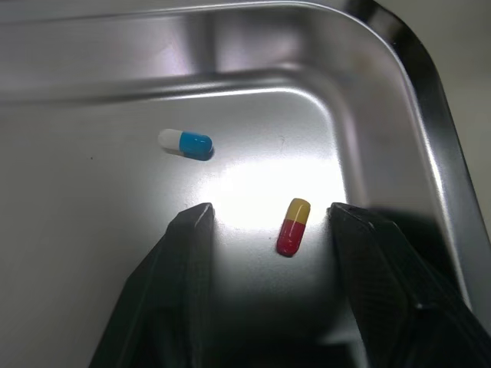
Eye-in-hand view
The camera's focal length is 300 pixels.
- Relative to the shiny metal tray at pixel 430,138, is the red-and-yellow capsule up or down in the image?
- Down.
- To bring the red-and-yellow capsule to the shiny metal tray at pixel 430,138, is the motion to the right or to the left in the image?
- Right.
